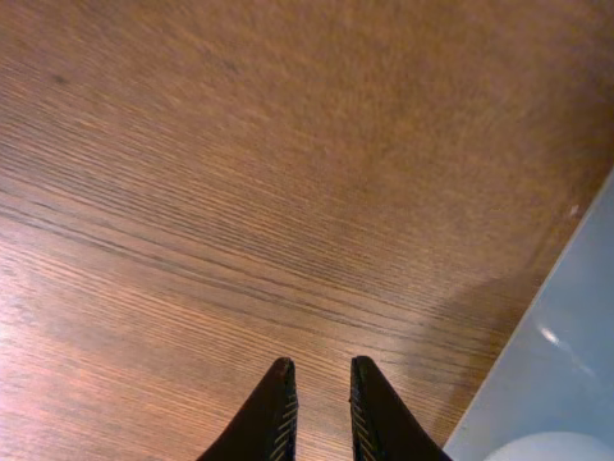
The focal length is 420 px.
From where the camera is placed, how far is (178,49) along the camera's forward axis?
0.185 meters

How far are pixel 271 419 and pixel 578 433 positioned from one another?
0.246m

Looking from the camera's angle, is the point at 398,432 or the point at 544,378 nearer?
the point at 398,432

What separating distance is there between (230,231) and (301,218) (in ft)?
0.114

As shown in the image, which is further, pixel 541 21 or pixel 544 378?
pixel 544 378

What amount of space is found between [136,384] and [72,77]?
156 mm

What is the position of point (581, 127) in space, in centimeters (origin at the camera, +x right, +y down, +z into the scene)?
(12.9, -4.8, 18.8)

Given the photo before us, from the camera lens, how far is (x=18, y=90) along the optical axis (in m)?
0.191

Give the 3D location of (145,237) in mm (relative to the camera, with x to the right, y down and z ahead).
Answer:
(-78, 3, 206)

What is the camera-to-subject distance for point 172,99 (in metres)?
0.190

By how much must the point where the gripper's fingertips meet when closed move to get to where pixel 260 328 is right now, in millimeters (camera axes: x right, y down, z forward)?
(-28, 17, 122)

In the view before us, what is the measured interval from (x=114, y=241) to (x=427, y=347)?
168 millimetres

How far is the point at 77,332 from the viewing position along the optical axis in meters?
0.219

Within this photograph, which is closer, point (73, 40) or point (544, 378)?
point (73, 40)

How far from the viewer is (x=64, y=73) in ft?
0.619

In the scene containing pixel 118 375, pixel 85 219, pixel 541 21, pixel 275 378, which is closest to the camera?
pixel 275 378

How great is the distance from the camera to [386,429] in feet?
0.200

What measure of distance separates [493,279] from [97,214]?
19.8 cm

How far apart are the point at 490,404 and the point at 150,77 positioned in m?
0.241

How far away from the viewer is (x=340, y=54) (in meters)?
0.183

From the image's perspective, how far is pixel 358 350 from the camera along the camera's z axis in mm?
219

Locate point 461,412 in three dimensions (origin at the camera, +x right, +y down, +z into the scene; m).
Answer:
(0.086, 0.102, 0.227)

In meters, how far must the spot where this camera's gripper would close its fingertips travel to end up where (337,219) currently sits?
0.114

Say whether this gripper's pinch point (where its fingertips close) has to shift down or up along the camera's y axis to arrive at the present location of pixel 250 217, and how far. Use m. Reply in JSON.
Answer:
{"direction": "up", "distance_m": 0.040}

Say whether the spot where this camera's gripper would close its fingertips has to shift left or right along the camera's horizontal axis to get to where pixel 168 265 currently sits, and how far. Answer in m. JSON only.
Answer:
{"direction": "left", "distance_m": 0.072}

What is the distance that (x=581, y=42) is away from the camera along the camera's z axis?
7.04 inches

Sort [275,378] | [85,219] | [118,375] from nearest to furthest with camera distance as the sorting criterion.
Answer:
1. [275,378]
2. [85,219]
3. [118,375]
